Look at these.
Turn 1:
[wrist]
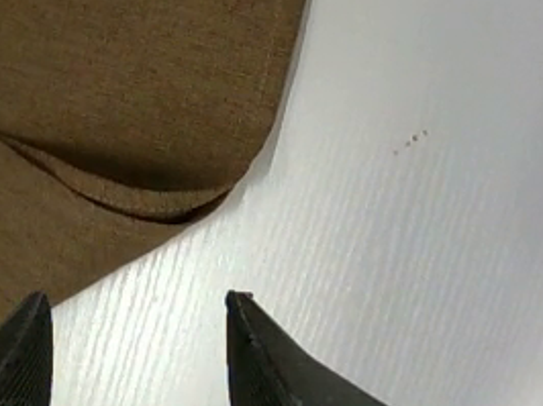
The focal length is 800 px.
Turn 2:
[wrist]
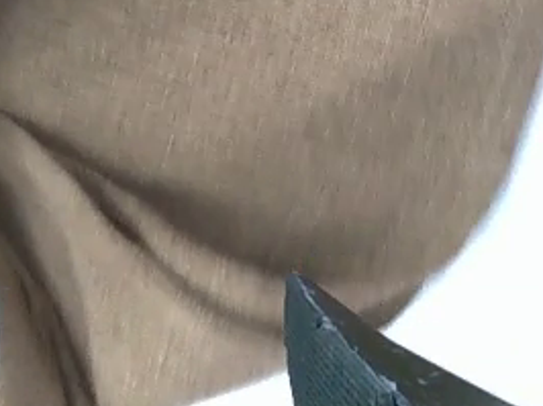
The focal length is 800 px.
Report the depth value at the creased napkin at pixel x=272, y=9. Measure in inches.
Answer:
Roughly 8.6 inches.
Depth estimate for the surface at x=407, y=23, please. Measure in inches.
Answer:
Roughly 8.0 inches.
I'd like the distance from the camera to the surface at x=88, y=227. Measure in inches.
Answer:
Roughly 9.6 inches.
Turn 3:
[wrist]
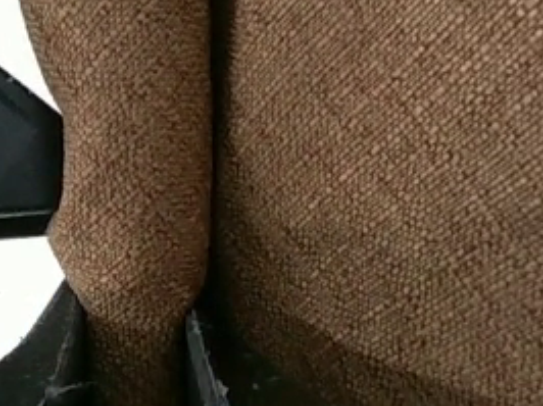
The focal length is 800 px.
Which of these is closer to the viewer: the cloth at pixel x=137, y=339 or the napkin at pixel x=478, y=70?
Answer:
The napkin.
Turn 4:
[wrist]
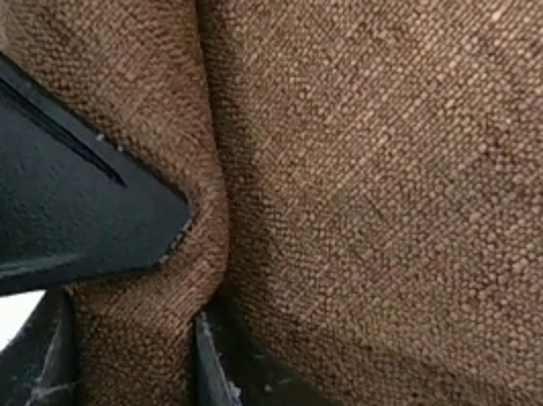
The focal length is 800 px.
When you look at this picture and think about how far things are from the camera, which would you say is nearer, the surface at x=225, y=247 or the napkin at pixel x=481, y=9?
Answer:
The napkin at pixel x=481, y=9.
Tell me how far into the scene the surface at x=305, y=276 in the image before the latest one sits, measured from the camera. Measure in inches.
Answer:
Roughly 5.0 inches.
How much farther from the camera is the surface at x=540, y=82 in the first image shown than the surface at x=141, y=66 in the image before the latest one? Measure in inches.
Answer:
6.5 inches.
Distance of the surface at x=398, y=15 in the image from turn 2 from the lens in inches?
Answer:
Roughly 8.0 inches.
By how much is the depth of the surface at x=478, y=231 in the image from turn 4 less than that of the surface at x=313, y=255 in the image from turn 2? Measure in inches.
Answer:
4.4 inches.
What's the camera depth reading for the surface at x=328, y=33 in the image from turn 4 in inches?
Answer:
Roughly 4.7 inches.
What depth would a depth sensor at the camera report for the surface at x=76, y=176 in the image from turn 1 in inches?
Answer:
Roughly 13.0 inches.
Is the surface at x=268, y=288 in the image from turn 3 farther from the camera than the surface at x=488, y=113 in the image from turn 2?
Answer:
No.
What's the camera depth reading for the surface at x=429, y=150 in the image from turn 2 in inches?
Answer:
Roughly 8.1 inches.
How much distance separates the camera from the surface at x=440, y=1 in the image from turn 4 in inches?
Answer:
Roughly 4.2 inches.
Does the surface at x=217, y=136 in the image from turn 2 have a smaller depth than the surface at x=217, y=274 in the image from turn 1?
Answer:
Yes.
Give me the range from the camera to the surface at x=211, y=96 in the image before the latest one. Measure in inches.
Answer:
Roughly 5.2 inches.
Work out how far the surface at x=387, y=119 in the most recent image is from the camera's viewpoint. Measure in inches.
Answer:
Roughly 4.6 inches.
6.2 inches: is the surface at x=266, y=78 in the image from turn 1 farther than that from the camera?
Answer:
Yes.
